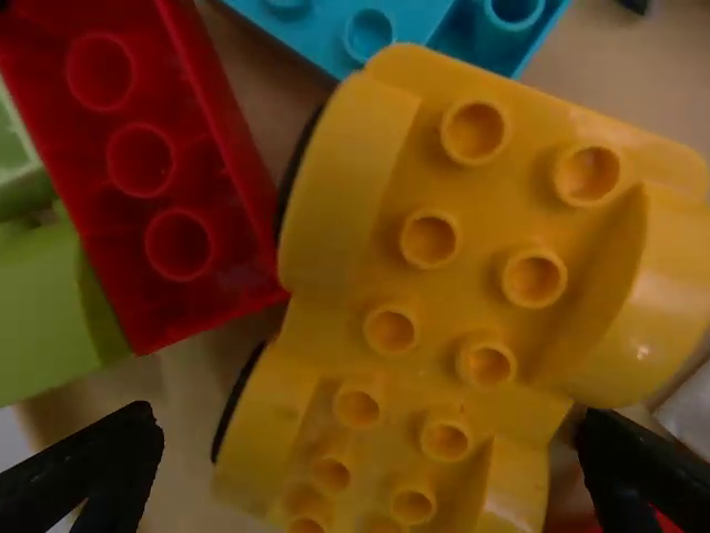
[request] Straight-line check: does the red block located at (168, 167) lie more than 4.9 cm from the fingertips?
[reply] yes
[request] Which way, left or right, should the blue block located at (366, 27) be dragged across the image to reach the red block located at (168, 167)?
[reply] left
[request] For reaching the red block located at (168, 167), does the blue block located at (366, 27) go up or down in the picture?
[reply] down
